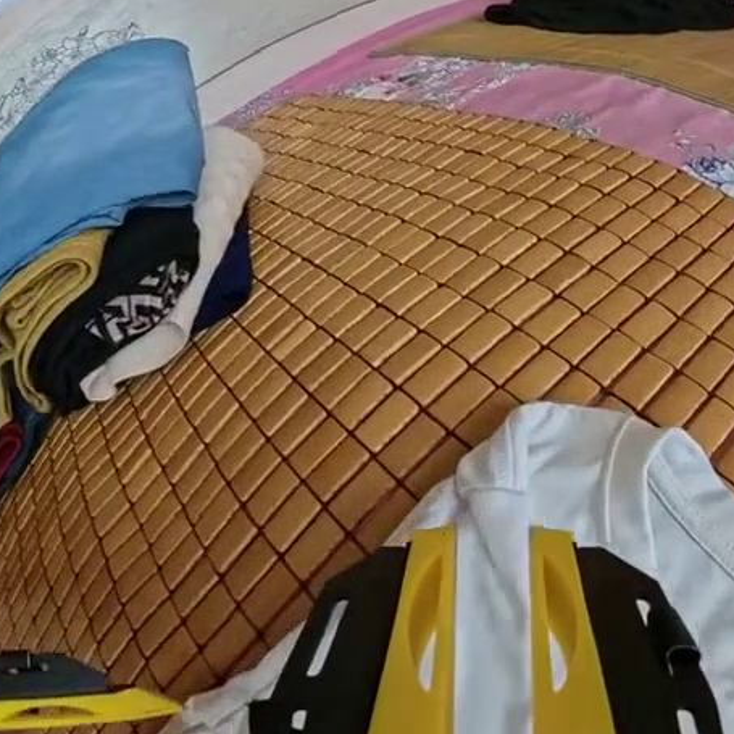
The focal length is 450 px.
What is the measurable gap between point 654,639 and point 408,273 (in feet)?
0.88

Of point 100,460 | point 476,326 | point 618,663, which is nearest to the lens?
point 618,663

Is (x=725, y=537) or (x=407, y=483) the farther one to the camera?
(x=407, y=483)

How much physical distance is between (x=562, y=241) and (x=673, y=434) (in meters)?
0.16

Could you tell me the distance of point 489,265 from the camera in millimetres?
282

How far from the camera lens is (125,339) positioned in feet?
1.07

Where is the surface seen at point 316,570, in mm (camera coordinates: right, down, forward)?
(-27, 94, 204)

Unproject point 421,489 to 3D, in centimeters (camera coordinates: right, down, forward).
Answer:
(2.5, 5.6, 20.6)

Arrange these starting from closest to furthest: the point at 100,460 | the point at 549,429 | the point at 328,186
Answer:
the point at 549,429 → the point at 100,460 → the point at 328,186

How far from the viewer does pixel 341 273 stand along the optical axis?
332mm

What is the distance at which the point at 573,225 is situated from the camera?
0.28 meters

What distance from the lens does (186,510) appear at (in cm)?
26.3

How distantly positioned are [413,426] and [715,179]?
0.987ft

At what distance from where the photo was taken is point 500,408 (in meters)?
0.22

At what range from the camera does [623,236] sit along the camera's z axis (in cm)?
26.3

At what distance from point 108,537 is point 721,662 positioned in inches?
14.23

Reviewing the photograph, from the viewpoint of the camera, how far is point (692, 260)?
0.776ft

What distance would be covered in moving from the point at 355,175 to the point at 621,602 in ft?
1.42

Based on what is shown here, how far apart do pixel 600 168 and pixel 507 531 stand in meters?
0.30

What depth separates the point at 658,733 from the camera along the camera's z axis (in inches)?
1.61

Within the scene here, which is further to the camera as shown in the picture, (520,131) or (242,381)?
(520,131)

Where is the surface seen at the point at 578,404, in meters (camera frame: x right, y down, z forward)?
(0.099, 0.014, 0.201)
